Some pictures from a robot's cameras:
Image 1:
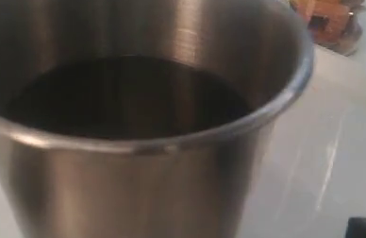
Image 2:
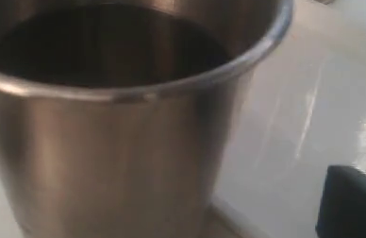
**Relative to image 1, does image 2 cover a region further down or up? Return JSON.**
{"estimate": "down"}

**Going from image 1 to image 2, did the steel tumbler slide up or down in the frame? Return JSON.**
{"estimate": "up"}

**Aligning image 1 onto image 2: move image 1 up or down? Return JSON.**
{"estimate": "up"}

